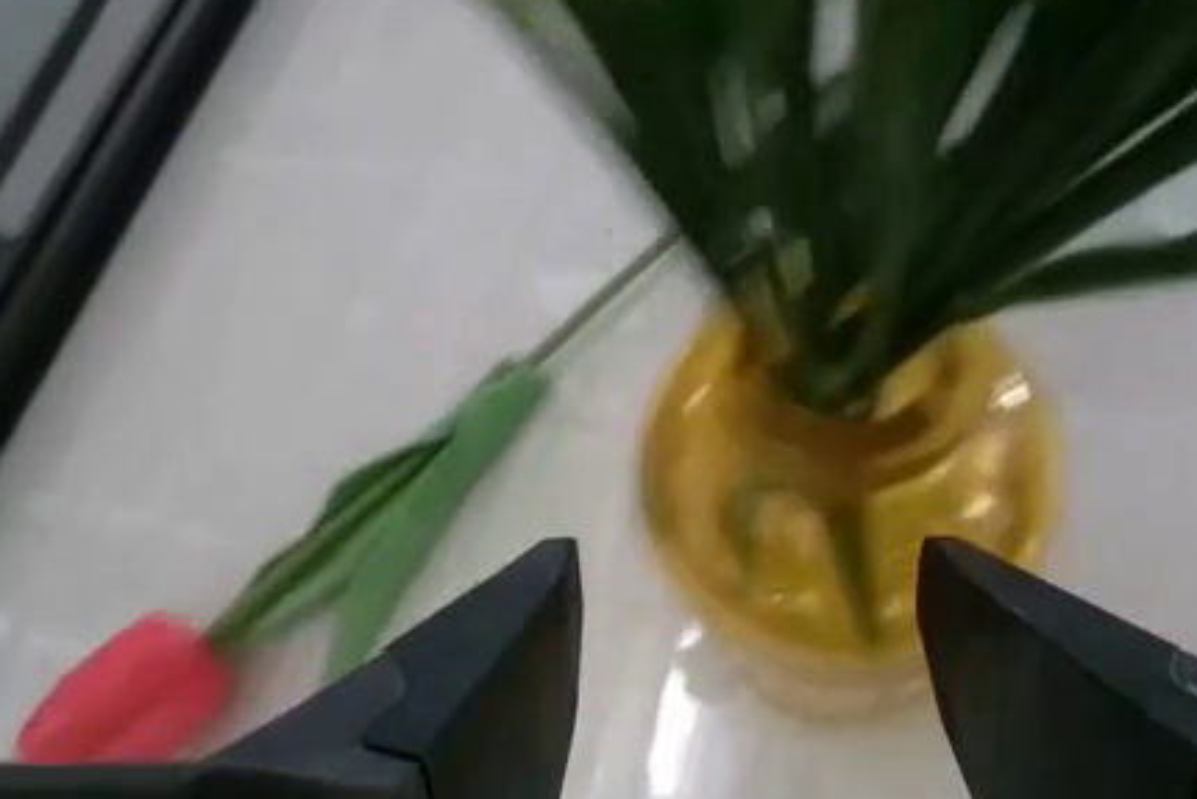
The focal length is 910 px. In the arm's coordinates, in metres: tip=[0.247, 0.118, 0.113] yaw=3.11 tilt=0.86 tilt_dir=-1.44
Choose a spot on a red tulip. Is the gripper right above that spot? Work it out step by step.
Red tulip: pixel (132, 691)
Going straight down, the gripper lands at: (766, 631)
Gap right in the picture ≈ -0.158 m
Gap up in the picture ≈ 0.011 m (measured in the arm's xy plane; from this camera angle, the point appears below the landing spot)
Picture right, in the arm's axes = (cos(yaw), sin(yaw)) = (cos(3.11), sin(3.11)) = (-1.000, 0.032)
Picture up, in the arm's axes = (-sin(yaw), cos(yaw)) = (-0.032, -1.000)
Move = gap right × picture right + gap up × picture up = -0.158 × (-1.000, 0.032) + 0.011 × (-0.032, -1.000) = (0.158, -0.016) m
Target = tip + move = (0.247, 0.118) + (0.158, -0.016) = (0.405, 0.102) m
Length of the move = √(0.158² + (-0.016)²) = 0.159 m
Lined up (within 0.02 m)? 0.159 ≥ 0.02, so no
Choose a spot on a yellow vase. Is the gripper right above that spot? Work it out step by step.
Yellow vase: pixel (850, 499)
Going straight down, the gripper lands at: (766, 631)
Gap right in the picture ≈ 0.013 m
Gap up in the picture ≈ 0.012 m
Picture right, in the arm's axes = (cos(yaw), sin(yaw)) = (cos(3.11), sin(3.11)) = (-1.000, 0.032)
Picture up, in the arm's axes = (-sin(yaw), cos(yaw)) = (-0.032, -1.000)
Move = gap right × picture right + gap up × picture up = 0.013 × (-1.000, 0.032) + 0.012 × (-0.032, -1.000) = (-0.013, -0.012) m
Target = tip + move = (0.247, 0.118) + (-0.013, -0.012) = (0.234, 0.106) m
Length of the move = √((-0.013)² + (-0.012)²) = 0.018 m
Lined up (within 0.02 m)? 0.018 < 0.02, so yes
